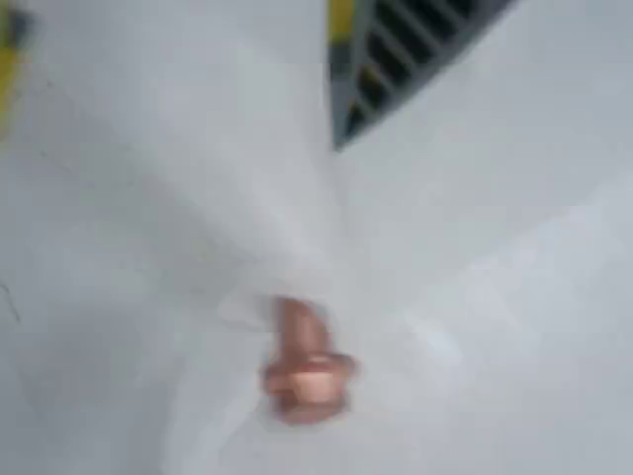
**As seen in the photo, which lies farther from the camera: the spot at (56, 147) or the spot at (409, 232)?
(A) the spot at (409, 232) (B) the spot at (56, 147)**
A

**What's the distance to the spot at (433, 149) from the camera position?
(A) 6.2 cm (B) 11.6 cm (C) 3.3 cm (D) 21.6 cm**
D

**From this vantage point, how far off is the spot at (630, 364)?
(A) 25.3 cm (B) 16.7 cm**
A

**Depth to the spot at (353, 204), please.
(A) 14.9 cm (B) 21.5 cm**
B

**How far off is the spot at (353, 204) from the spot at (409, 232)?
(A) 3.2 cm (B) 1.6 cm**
A

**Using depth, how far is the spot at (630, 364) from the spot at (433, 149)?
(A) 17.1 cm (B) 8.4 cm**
A

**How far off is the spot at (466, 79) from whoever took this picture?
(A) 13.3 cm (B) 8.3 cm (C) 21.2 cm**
C

